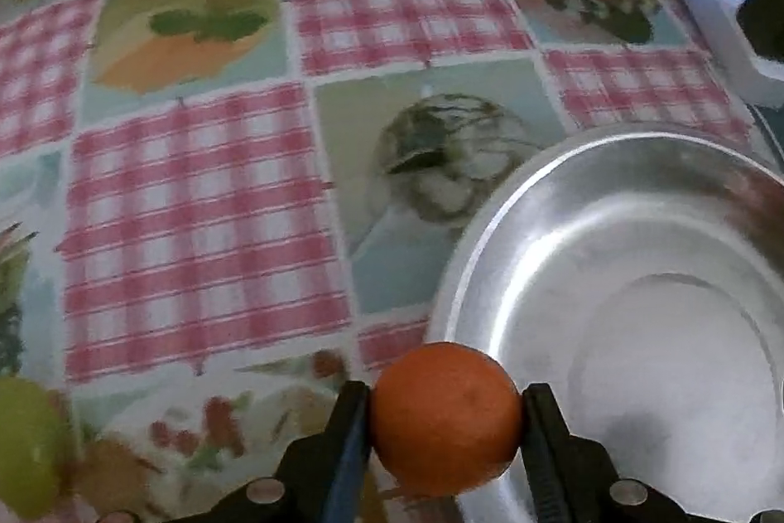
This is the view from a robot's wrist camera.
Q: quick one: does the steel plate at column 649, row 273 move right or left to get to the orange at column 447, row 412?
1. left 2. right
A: 1.
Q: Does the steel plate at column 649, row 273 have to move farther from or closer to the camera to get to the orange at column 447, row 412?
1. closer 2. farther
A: 1.
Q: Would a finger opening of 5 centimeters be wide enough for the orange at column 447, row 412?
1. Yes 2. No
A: 1.
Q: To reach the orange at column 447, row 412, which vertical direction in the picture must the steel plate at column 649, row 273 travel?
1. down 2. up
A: 1.
